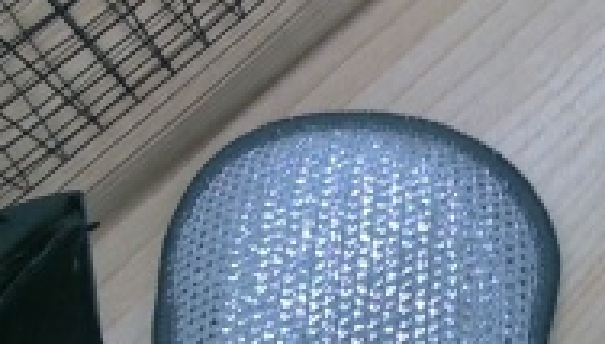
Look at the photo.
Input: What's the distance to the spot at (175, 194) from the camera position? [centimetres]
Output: Approximately 20.3 centimetres
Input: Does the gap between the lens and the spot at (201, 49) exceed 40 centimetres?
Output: No
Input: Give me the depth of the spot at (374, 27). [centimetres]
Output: Approximately 21.0 centimetres
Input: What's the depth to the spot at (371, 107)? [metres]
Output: Approximately 0.201 metres
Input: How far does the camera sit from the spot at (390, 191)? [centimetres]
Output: Approximately 17.6 centimetres
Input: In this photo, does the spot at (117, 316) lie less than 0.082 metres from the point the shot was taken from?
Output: No
